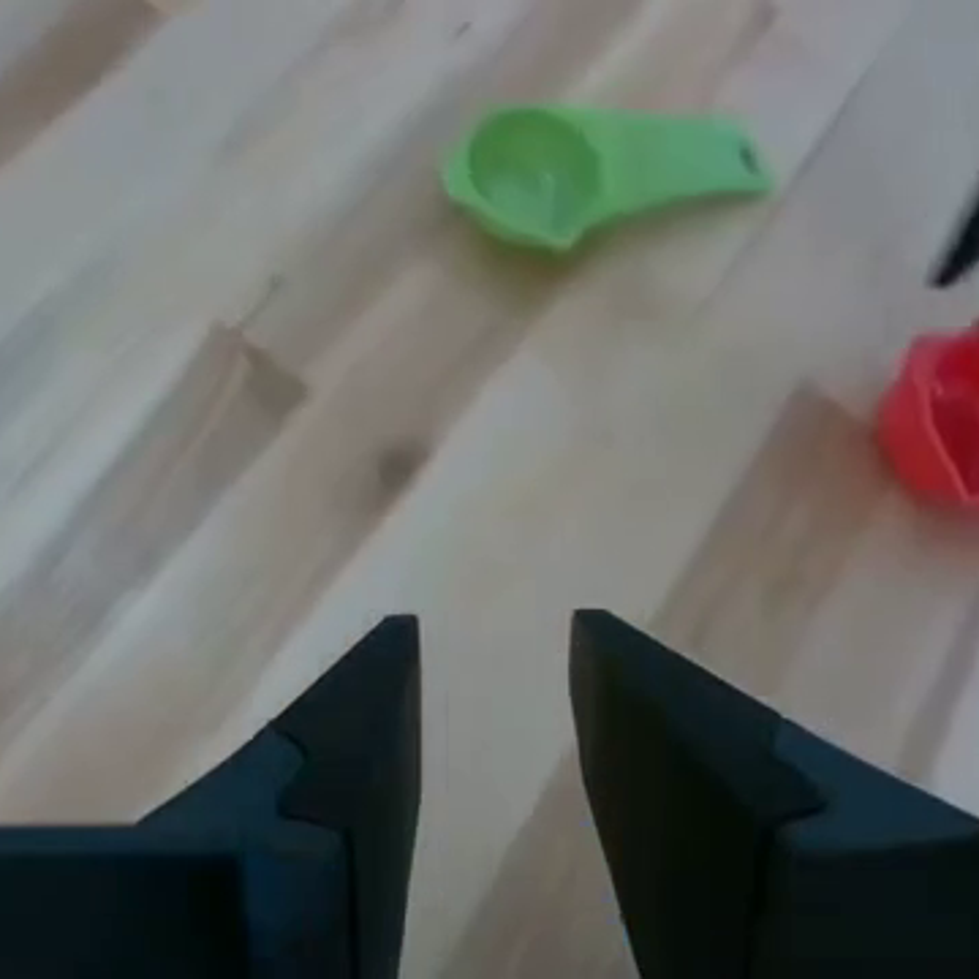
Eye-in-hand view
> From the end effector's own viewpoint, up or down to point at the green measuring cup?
up
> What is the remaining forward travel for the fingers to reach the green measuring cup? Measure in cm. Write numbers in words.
twenty-four centimetres
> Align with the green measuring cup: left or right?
right
